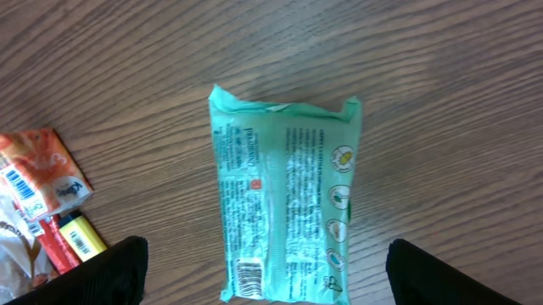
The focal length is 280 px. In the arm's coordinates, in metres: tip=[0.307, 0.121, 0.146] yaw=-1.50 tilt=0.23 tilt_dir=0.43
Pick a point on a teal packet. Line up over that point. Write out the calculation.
Teal packet: at (285, 144)
Going straight down, the gripper lands at: (277, 200)
Gap right in the image ~ 0.003 m
Gap up in the image ~ 0.030 m
Image right, in the arm's axes = (cos(yaw), sin(yaw)) = (cos(-1.50), sin(-1.50)) = (0.071, -0.997)
Image up, in the arm's axes = (-sin(yaw), cos(yaw)) = (0.997, 0.071)
Move = gap right * image right + gap up * image up = 0.003 * (0.071, -0.997) + 0.030 * (0.997, 0.071) = (0.030, -0.001) m
New position = tip + move = (0.307, 0.121) + (0.030, -0.001) = (0.337, 0.120) m
Distance to move = sqrt(0.030**2 + (-0.001)**2) = 0.030 m
Lined up before moving (within 0.02 m)? 0.030 >= 0.02, so no
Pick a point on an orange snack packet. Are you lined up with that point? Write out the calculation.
Orange snack packet: at (44, 180)
Going straight down, the gripper lands at: (277, 200)
Gap right in the image ~ -0.202 m
Gap up in the image ~ -0.020 m (measured parallel to the ground, though from here the point appears above the landing spot)
Image right, in the arm's axes = (cos(yaw), sin(yaw)) = (cos(-1.50), sin(-1.50)) = (0.071, -0.997)
Image up, in the arm's axes = (-sin(yaw), cos(yaw)) = (0.997, 0.071)
Move = gap right * image right + gap up * image up = -0.202 * (0.071, -0.997) + (-0.020) * (0.997, 0.071) = (-0.034, 0.200) m
New position = tip + move = (0.307, 0.121) + (-0.034, 0.200) = (0.273, 0.321) m
Distance to move = sqrt((-0.034)**2 + 0.200**2) = 0.203 m
Lined up (within 0.02 m)? 0.203 >= 0.02, so no
